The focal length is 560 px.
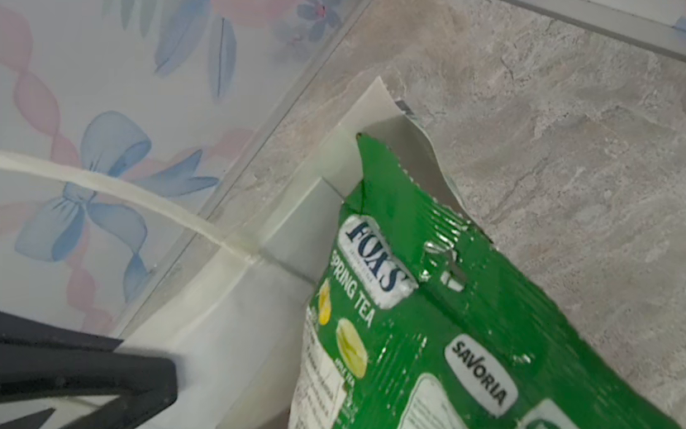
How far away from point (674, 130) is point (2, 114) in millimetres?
527

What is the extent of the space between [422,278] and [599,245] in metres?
0.286

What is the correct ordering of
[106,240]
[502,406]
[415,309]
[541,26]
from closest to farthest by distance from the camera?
[502,406] → [415,309] → [541,26] → [106,240]

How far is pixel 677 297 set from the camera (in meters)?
0.342

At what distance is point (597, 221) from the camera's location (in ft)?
1.278

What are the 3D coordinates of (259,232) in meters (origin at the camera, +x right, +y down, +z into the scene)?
(-0.025, 0.005, 0.194)

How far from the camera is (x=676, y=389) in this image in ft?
1.061

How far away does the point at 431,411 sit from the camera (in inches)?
5.57

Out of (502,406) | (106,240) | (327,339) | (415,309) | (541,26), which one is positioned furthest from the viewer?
(106,240)

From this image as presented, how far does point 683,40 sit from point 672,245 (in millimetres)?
181

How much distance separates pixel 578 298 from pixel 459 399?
0.280 meters

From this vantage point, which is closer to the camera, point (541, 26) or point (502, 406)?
point (502, 406)

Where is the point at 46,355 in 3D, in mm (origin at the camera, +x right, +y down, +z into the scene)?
(-81, 37, 184)

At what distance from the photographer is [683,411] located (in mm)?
317

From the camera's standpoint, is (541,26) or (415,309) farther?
(541,26)

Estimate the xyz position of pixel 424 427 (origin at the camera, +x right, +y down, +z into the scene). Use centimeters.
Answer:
(2.2, 5.1, 14.3)

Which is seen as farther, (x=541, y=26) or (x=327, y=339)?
(x=541, y=26)

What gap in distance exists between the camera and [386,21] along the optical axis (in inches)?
22.81

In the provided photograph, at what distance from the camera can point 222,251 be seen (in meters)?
0.193

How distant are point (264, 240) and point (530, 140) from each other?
0.317 metres

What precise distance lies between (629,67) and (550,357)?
387 millimetres

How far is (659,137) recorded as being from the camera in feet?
1.275

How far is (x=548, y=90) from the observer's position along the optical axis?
1.489 ft
